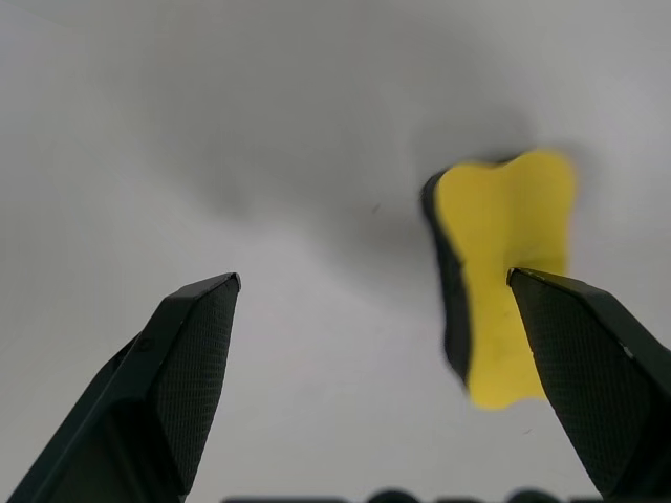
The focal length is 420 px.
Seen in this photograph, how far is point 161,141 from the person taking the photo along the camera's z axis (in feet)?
0.434

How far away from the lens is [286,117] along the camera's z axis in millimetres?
130

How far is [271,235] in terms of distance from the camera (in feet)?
0.457

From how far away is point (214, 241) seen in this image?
0.459 feet

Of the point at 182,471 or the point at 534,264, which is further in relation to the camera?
the point at 534,264

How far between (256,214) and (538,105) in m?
0.094

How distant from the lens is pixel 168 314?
0.074m

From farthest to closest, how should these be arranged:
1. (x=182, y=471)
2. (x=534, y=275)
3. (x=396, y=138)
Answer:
(x=396, y=138) → (x=534, y=275) → (x=182, y=471)

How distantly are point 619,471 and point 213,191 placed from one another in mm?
123

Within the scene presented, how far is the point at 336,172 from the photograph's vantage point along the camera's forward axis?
0.438 feet

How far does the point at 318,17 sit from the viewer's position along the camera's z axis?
12.1cm

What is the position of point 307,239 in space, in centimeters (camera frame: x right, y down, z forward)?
(-0.8, -0.4, 14.0)

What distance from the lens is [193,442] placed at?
0.074 meters

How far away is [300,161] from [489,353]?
3.19 inches

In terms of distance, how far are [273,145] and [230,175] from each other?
17mm

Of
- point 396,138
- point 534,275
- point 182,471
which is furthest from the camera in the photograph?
point 396,138

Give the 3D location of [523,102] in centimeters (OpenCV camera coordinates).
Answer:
(5.9, -4.5, 12.4)

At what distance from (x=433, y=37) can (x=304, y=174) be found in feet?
0.184

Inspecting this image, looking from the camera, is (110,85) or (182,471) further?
(110,85)

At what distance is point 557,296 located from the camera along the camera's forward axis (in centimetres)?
8.4

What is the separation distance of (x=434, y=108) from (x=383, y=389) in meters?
0.100

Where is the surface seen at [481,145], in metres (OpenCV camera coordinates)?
(0.047, -0.033, 0.127)

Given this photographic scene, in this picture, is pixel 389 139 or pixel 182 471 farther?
pixel 389 139
